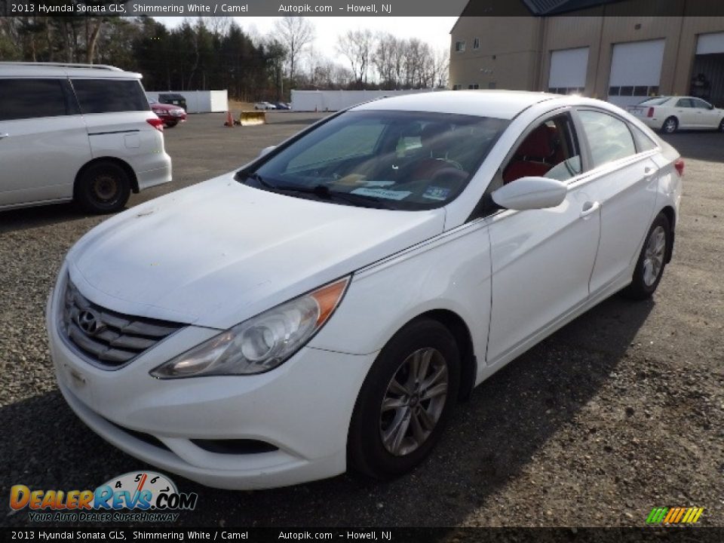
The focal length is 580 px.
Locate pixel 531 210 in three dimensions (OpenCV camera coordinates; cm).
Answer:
(87, -31, 297)

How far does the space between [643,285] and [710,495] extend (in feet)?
7.45

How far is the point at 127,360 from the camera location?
208 cm

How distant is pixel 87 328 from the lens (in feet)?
7.35

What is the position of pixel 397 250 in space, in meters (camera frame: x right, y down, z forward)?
(0.14, -0.09, 2.37)

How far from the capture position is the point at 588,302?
12.0 feet

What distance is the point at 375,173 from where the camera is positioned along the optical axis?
3.12 meters

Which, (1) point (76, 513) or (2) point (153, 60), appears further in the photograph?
(2) point (153, 60)

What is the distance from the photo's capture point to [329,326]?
6.81 feet

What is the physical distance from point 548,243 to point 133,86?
682 centimetres

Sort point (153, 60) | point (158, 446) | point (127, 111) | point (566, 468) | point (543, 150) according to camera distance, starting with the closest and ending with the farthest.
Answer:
point (158, 446) < point (566, 468) < point (543, 150) < point (127, 111) < point (153, 60)

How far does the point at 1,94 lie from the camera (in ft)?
22.1

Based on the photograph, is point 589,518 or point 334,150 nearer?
point 589,518

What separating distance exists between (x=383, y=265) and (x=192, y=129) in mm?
25233

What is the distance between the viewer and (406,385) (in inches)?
95.0

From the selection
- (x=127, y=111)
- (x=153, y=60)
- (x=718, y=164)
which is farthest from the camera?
(x=153, y=60)

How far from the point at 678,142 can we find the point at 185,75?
64.9 metres

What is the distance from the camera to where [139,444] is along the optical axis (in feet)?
7.09

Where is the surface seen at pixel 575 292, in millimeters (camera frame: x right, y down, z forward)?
(1279, 129, 3447)

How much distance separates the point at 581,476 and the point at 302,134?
265 centimetres

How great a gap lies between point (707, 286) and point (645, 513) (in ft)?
10.8

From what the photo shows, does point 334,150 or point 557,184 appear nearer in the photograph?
point 557,184

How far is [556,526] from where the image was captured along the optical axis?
2279 millimetres
